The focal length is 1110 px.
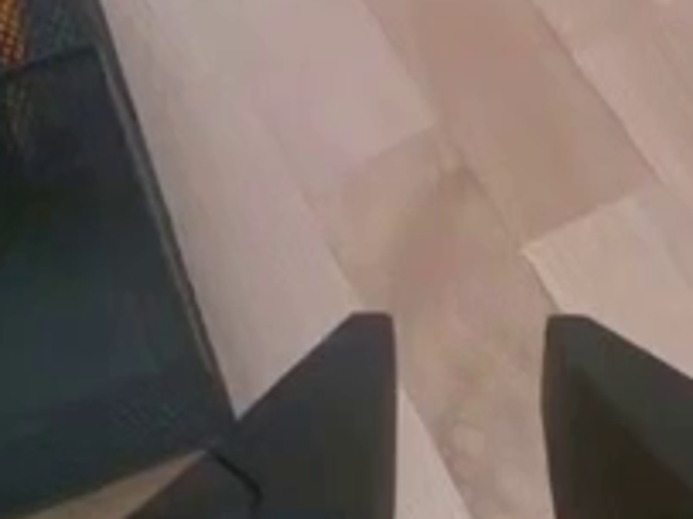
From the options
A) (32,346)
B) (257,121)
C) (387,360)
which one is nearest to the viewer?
(387,360)

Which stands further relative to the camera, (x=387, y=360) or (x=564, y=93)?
(x=564, y=93)

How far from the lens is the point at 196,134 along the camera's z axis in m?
0.344

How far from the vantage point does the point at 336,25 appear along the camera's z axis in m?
0.358

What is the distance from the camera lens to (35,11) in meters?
0.324

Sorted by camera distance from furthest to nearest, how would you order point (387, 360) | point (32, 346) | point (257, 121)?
point (257, 121), point (32, 346), point (387, 360)

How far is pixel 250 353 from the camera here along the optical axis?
306 mm

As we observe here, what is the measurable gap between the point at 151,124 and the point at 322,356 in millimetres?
267

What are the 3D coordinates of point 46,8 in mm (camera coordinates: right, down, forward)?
(-88, -73, 323)

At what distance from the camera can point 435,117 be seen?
0.336 meters

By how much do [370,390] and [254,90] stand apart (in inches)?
10.76

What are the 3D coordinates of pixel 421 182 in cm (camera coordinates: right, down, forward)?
(2.2, -2.3, 32.6)

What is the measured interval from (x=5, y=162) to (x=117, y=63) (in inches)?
2.01

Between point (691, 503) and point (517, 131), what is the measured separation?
0.268 metres

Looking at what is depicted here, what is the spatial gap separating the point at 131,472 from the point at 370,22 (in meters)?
0.159

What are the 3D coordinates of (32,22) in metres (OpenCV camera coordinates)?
(-0.092, -0.070, 0.325)

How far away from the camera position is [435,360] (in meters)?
0.297

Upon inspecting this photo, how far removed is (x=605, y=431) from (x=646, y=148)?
0.813 ft

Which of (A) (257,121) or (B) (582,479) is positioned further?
(A) (257,121)

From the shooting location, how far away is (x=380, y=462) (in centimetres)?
8.5

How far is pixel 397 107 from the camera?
0.340 meters

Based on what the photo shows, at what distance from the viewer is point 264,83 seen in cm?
35.0
